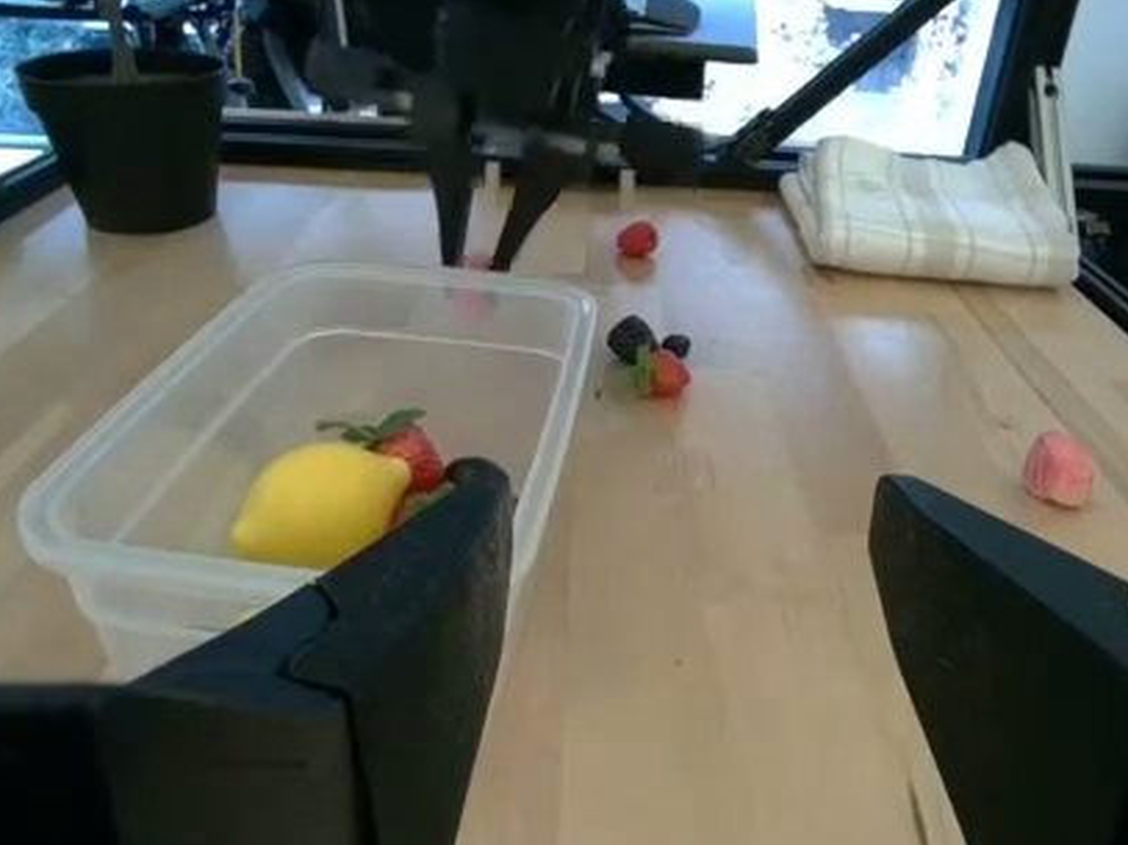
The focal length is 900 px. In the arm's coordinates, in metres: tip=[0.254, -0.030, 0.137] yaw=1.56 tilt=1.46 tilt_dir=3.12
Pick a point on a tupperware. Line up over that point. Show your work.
Tupperware: at (192, 411)
Going straight down, the gripper lands: below the picture
Error right in the picture ~ -0.135 m
Error up in the picture ~ 0.152 m
Picture right, in the arm's axes = (cos(yaw), sin(yaw)) = (cos(1.56), sin(1.56)) = (0.011, 1.000)
Picture up, in the arm's axes = (-sin(yaw), cos(yaw)) = (-1.000, 0.011)
Move = error right * picture right + error up * picture up = -0.135 * (0.011, 1.000) + 0.152 * (-1.000, 0.011) = (-0.153, -0.133) m
New position = tip + move = (0.254, -0.030) + (-0.153, -0.133) = (0.101, -0.163) m
Distance to move = sqrt((-0.153)**2 + (-0.133)**2) = 0.203 m
Lined up to begin with (within 0.02 m)? 0.203 >= 0.02, so no
